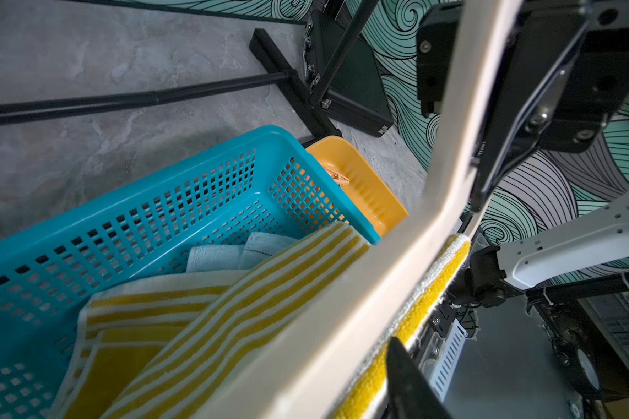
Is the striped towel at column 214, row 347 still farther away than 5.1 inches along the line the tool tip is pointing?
Nope.

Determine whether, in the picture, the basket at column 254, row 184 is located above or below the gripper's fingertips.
In the picture, the basket at column 254, row 184 is above the gripper's fingertips.

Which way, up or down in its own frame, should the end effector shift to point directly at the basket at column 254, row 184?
Move the gripper down.

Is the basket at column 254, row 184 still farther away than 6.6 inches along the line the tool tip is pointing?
Yep.

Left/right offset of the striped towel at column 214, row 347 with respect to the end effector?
4.0 inches to the left.

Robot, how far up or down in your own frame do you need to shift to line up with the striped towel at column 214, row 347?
About 3.8 inches down.

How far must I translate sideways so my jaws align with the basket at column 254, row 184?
Should be 5.1 inches to the left.

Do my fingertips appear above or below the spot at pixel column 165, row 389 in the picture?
The fingertips appear above the spot at pixel column 165, row 389 in the picture.

